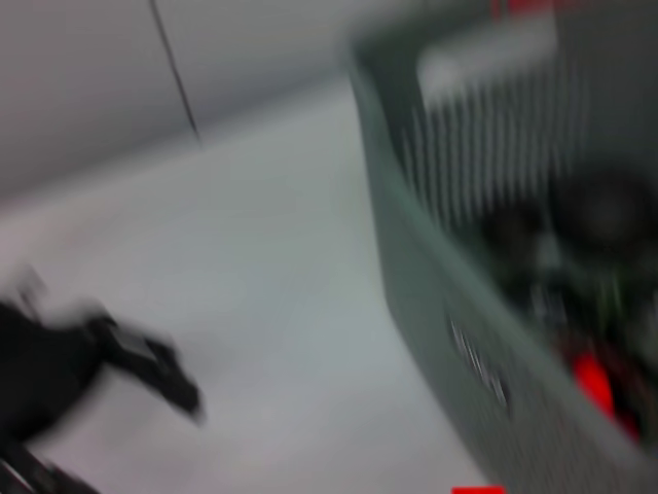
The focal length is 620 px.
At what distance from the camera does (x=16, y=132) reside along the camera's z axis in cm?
71.1

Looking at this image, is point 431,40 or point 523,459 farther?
point 431,40

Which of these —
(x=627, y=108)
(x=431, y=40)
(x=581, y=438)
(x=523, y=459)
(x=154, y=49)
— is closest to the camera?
(x=581, y=438)

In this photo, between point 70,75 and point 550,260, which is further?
point 70,75

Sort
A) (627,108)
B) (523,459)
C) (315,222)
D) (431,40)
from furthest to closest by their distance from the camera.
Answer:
1. (315,222)
2. (627,108)
3. (431,40)
4. (523,459)

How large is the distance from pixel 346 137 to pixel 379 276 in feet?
0.71

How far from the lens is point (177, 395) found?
15.09 inches

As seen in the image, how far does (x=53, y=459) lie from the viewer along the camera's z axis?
0.46 m

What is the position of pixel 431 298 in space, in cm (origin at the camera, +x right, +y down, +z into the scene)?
(5.6, 2.9, 36.6)

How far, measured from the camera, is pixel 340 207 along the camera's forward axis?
61.0 cm

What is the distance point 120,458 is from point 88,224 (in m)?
0.28

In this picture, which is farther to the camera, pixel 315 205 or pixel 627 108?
pixel 315 205

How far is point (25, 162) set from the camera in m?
0.74

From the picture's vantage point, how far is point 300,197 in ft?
2.07

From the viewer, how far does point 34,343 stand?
1.153 feet

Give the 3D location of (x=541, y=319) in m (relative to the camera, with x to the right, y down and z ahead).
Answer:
(0.156, 0.053, 0.475)

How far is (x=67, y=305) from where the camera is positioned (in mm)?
564

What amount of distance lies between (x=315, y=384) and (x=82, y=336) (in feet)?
0.57

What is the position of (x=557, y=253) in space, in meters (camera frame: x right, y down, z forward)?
(0.182, 0.003, 0.515)

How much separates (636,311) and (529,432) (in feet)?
0.70

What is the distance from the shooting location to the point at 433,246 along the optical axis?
316 mm

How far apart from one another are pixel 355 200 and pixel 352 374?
0.20 meters

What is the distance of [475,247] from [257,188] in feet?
0.79
